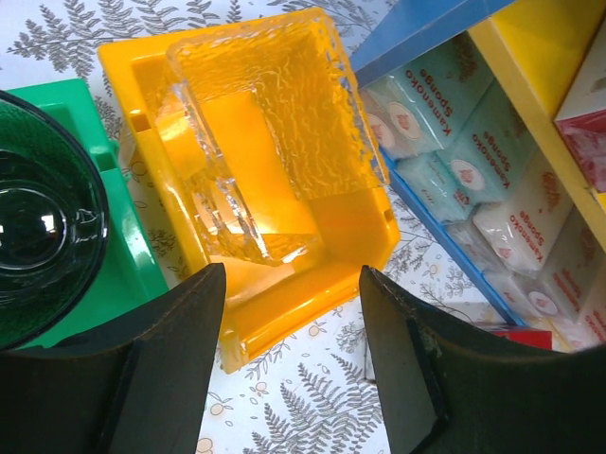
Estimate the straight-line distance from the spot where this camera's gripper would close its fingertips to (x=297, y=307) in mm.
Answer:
88

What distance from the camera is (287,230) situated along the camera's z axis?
274 mm

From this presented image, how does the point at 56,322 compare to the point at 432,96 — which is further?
the point at 432,96

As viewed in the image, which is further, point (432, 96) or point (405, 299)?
point (432, 96)

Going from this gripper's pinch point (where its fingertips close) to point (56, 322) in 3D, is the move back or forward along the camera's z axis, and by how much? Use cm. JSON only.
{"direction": "back", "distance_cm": 3.7}

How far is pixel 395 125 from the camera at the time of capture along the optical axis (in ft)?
0.880

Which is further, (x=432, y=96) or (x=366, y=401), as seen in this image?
(x=366, y=401)

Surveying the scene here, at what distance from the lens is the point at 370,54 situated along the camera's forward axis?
245 mm

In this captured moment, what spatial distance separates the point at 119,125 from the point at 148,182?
0.124 feet

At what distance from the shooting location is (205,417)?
24.8 centimetres

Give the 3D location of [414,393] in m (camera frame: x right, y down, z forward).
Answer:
(0.027, 0.037, 0.083)

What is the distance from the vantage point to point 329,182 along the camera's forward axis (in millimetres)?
233

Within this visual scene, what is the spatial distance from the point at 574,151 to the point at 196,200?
0.190 metres

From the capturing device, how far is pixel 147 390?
0.074 meters

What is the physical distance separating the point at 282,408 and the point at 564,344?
0.298 metres

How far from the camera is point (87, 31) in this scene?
0.717 ft

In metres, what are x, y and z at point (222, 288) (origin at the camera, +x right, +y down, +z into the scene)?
(-0.029, 0.023, 0.147)

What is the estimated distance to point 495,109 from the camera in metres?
0.282

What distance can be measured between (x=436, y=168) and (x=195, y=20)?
206mm

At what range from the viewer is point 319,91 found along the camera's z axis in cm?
20.4

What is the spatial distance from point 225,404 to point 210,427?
0.018 metres

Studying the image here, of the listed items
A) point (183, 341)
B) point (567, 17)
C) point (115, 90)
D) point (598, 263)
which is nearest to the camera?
point (183, 341)

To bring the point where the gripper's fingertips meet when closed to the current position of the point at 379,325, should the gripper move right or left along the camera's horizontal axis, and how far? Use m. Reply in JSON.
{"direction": "right", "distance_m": 0.028}

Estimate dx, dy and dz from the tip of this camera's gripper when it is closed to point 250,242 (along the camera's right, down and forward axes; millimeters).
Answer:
(-19, -13, 16)

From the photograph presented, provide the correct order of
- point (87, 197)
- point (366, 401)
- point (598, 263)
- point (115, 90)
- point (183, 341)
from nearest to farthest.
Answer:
1. point (183, 341)
2. point (87, 197)
3. point (115, 90)
4. point (366, 401)
5. point (598, 263)

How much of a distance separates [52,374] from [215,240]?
133 millimetres

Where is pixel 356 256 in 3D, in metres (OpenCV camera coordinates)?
(0.042, 0.018, 0.257)
